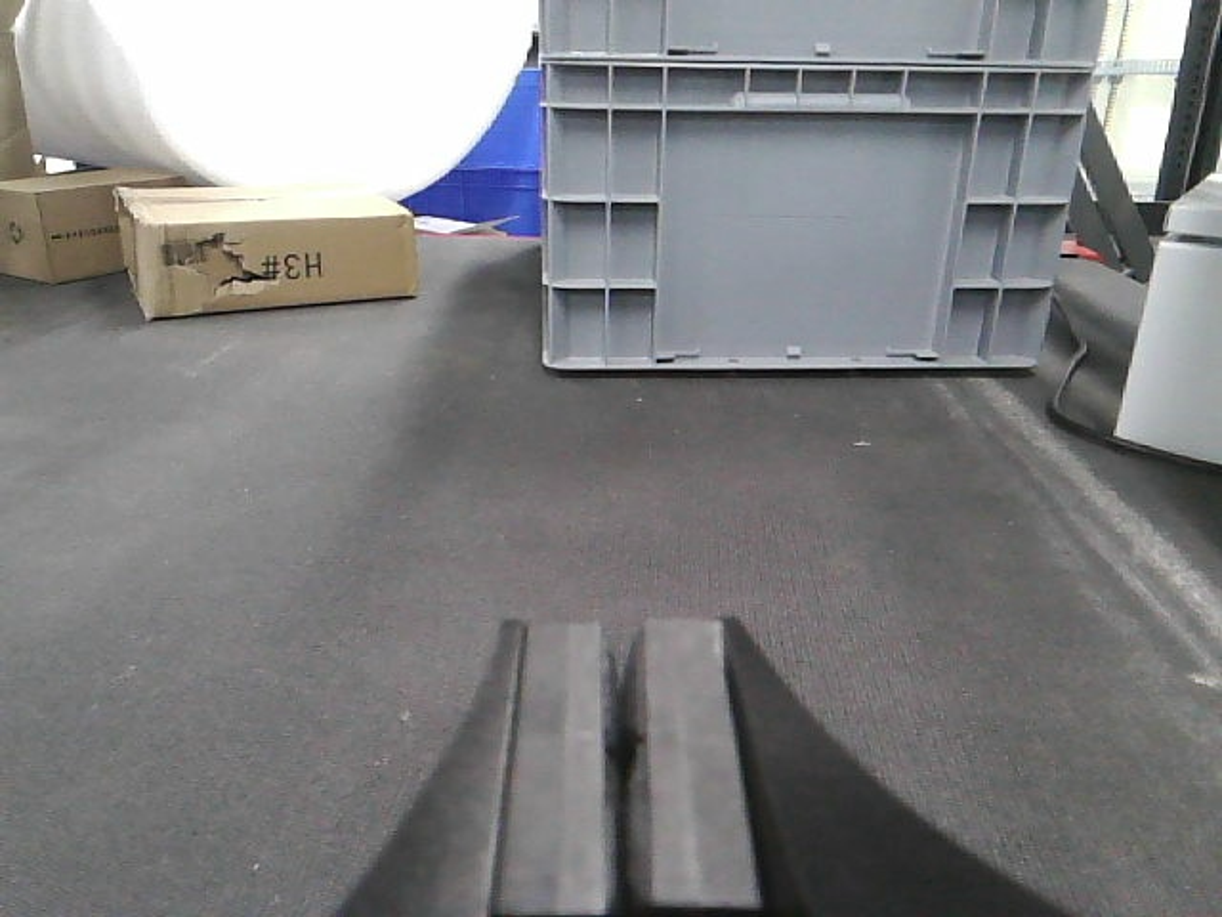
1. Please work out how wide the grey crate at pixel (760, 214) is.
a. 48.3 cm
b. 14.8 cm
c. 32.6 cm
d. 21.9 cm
d.
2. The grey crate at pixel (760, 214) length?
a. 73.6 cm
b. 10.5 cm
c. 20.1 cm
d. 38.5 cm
d.
